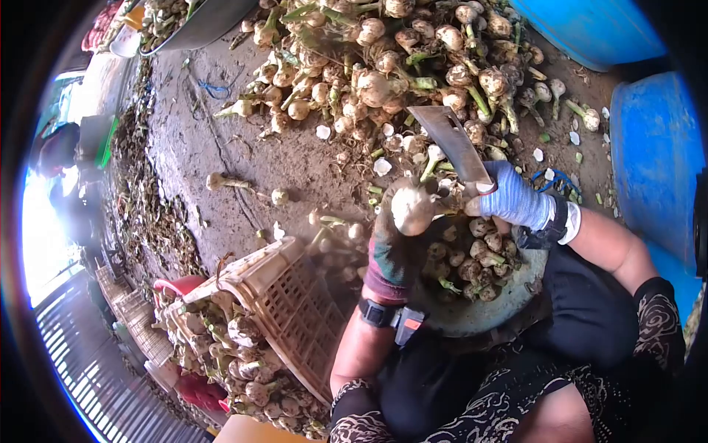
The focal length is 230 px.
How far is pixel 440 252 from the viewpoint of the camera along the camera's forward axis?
47.4cm

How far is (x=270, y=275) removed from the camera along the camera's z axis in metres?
0.409

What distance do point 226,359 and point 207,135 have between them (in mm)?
619

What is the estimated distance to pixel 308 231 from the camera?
57.0 centimetres

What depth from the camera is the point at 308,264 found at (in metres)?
0.559

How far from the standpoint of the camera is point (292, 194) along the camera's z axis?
54.6cm

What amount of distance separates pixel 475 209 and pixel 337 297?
17.94 inches

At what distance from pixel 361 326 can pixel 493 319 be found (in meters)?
0.361

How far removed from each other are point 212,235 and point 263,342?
0.438 meters

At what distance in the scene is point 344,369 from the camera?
0.291 m

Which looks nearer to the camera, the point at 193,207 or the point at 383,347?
the point at 383,347

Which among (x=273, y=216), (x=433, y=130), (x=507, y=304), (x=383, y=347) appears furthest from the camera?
(x=273, y=216)

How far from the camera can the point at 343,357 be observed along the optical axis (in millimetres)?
304

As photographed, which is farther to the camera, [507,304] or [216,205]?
[216,205]

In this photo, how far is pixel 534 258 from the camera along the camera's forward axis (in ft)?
1.320

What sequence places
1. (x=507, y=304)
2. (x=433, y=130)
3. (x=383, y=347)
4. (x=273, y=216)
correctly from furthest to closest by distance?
1. (x=273, y=216)
2. (x=507, y=304)
3. (x=383, y=347)
4. (x=433, y=130)

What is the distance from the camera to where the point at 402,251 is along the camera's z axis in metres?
0.273

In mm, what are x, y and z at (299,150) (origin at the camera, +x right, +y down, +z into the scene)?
(-170, -180, 512)

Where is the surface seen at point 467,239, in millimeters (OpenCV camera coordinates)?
(227, 35, 489)

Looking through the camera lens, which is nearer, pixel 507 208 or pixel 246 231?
pixel 507 208

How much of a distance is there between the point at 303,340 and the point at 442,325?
1.037 ft

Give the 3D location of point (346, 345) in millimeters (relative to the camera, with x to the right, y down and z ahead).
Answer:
(-34, 183, 308)

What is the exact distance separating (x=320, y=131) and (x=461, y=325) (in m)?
0.567
